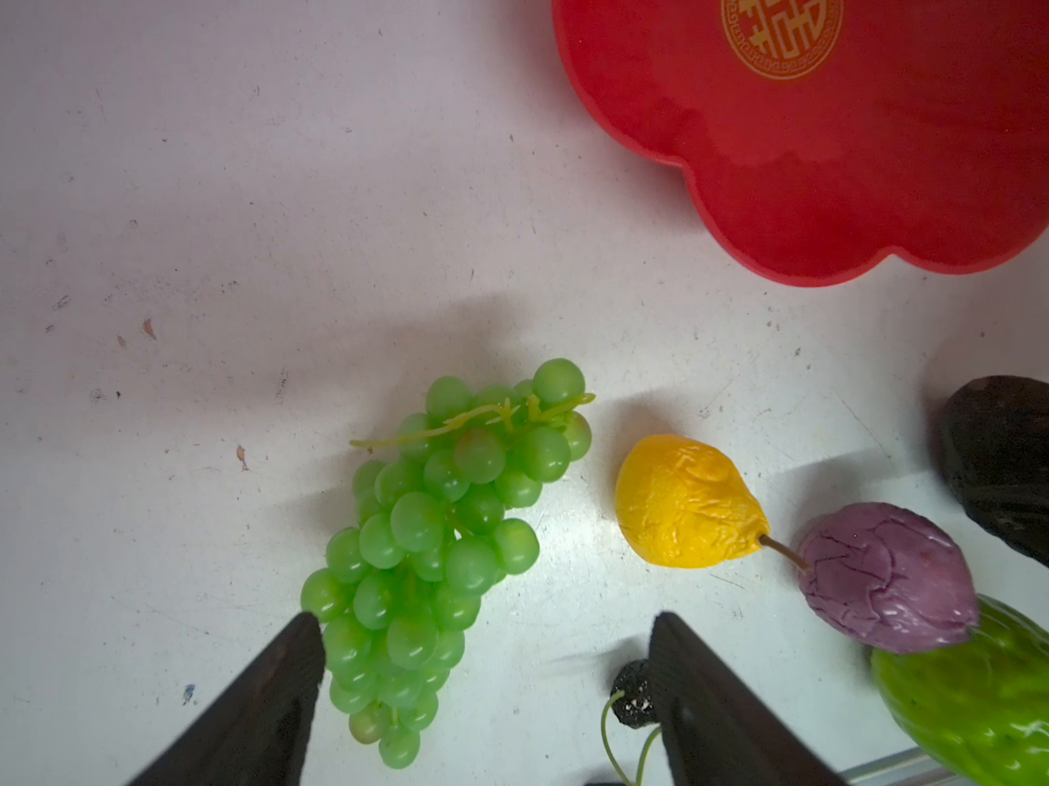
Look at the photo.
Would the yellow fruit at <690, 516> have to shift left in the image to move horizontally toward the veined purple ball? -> No
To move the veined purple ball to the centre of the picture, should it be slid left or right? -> Left
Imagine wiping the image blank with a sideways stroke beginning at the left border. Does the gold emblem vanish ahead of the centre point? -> No
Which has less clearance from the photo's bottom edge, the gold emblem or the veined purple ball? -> The veined purple ball
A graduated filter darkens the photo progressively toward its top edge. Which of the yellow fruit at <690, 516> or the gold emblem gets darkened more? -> The gold emblem
